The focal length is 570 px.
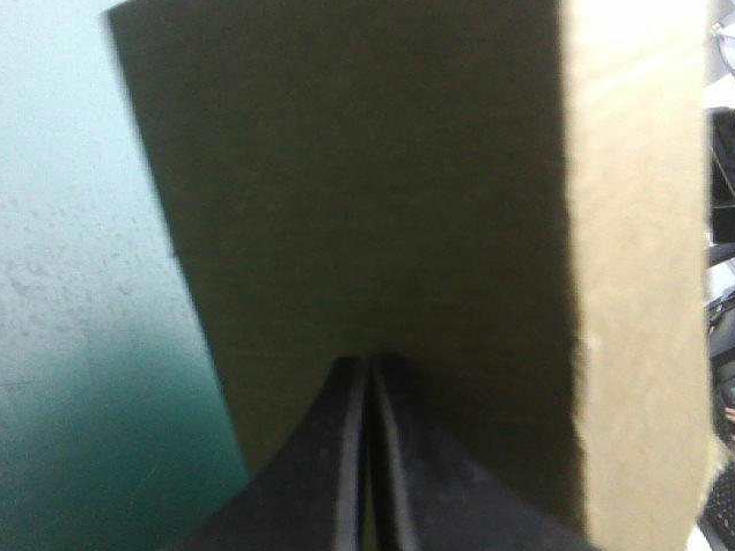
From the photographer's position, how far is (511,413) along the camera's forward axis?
11.0 cm

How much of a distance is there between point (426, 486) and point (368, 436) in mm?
33

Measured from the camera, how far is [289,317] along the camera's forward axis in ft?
0.442

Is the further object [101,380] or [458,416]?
[101,380]

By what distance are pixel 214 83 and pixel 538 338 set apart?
84 mm

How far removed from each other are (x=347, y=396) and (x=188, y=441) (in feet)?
0.960

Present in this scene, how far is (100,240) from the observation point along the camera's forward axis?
0.382 metres

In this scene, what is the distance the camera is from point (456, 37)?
90mm

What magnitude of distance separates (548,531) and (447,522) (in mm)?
10

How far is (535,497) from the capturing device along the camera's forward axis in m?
0.113

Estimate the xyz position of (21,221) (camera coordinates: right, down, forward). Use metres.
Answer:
(-0.211, -0.033, 0.351)

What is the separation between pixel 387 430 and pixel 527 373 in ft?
0.103

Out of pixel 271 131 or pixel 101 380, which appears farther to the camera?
pixel 101 380

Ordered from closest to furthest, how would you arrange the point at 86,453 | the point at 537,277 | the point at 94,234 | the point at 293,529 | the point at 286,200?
the point at 293,529 < the point at 537,277 < the point at 286,200 < the point at 86,453 < the point at 94,234

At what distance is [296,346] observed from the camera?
0.449 feet

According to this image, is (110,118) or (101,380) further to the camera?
(110,118)

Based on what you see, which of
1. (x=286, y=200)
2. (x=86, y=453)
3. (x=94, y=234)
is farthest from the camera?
(x=94, y=234)

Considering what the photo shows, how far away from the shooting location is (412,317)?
4.51 inches

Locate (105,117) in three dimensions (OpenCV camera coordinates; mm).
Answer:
(-200, -121, 434)

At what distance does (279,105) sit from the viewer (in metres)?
0.114

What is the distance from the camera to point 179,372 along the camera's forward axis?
1.234 ft

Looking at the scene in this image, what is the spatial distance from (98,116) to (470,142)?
1.355 ft

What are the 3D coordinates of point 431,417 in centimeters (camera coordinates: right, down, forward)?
(1.0, 2.2, 9.2)
